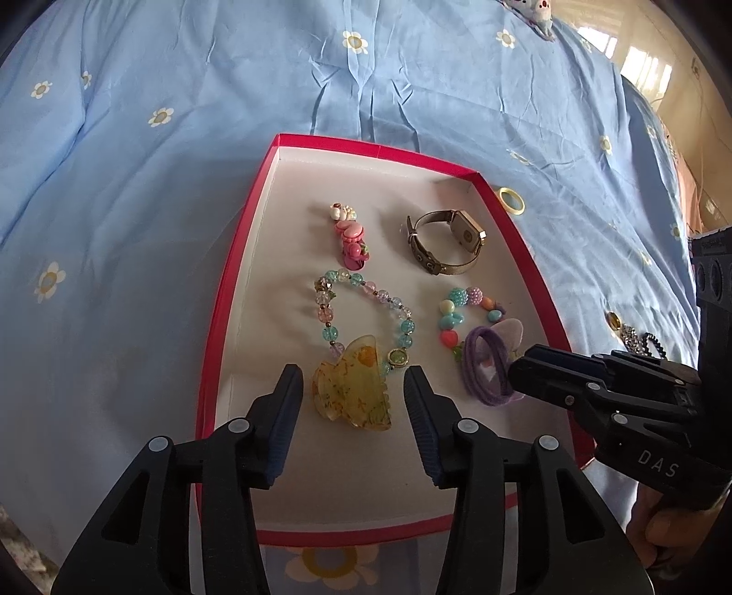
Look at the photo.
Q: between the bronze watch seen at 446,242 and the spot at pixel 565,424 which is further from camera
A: The bronze watch seen at 446,242 lies farther out.
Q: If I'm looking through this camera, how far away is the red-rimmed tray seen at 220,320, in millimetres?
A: I'd estimate 120 millimetres.
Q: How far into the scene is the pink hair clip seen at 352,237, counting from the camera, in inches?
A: That's 7.1 inches.
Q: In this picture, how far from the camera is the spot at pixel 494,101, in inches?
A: Roughly 14.6 inches from the viewpoint.
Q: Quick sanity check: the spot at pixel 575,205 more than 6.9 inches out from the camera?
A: yep
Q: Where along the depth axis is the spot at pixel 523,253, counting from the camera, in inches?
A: Close to 7.8 inches.
